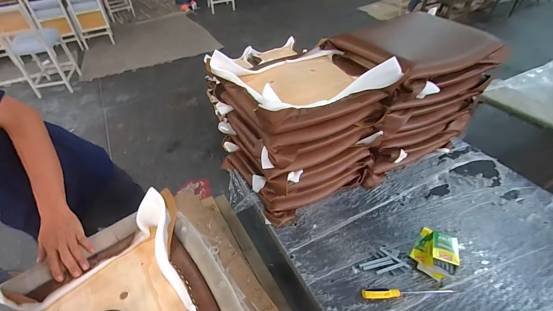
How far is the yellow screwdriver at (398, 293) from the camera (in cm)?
86.1
